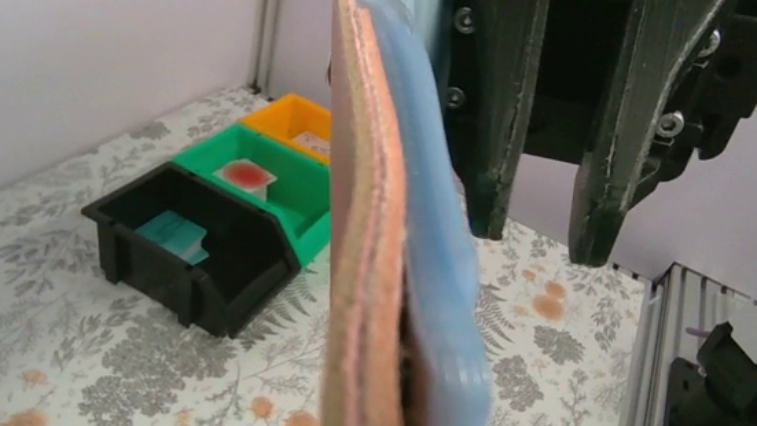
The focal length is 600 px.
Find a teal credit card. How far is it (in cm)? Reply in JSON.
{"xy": [169, 228], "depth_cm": 64.0}
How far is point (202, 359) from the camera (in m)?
0.553
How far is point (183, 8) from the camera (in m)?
0.784
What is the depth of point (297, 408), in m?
0.537
